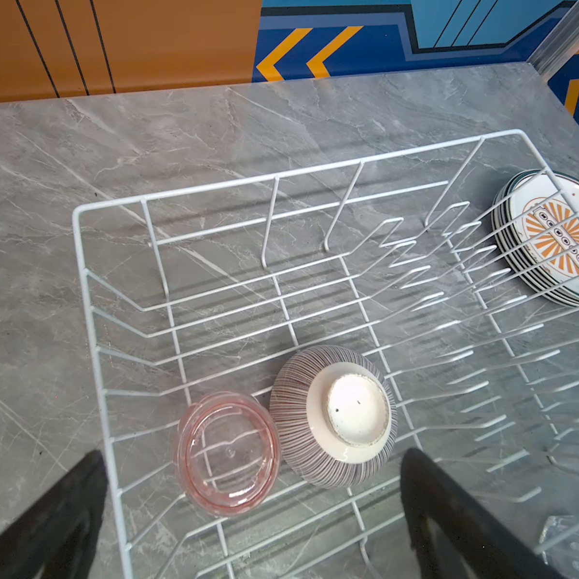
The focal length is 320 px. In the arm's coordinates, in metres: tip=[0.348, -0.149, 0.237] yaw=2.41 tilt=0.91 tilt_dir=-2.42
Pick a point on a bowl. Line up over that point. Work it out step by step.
Bowl: at (332, 405)
Spot straight below the gripper: (215, 454)
Error right in the picture ≈ 0.082 m
Error up in the picture ≈ 0.032 m
Picture right, in the arm's axes = (cos(yaw), sin(yaw)) = (cos(2.41), sin(2.41)) = (-0.744, 0.668)
Picture up, in the arm's axes = (-sin(yaw), cos(yaw)) = (-0.668, -0.744)
Move = error right × picture right + error up × picture up = 0.082 × (-0.744, 0.668) + 0.032 × (-0.668, -0.744) = (-0.082, 0.031) m
New position = tip + move = (0.348, -0.149) + (-0.082, 0.031) = (0.266, -0.118) m
Length of the move = √((-0.082)² + 0.031²) = 0.088 m
Already lined up (within 0.02 m)? 0.088 ≥ 0.02, so no
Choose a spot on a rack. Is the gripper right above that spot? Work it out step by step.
Rack: at (509, 372)
Spot straight below the gripper: (215, 454)
Error right in the picture ≈ 0.328 m
Error up in the picture ≈ 0.074 m
Picture right, in the arm's axes = (cos(yaw), sin(yaw)) = (cos(2.41), sin(2.41)) = (-0.744, 0.668)
Picture up, in the arm's axes = (-sin(yaw), cos(yaw)) = (-0.668, -0.744)
Move = error right × picture right + error up × picture up = 0.328 × (-0.744, 0.668) + 0.074 × (-0.668, -0.744) = (-0.293, 0.164) m
New position = tip + move = (0.348, -0.149) + (-0.293, 0.164) = (0.055, 0.015) m
Length of the move = √((-0.293)² + 0.164²) = 0.336 m
Lined up (within 0.02 m)? 0.336 ≥ 0.02, so no
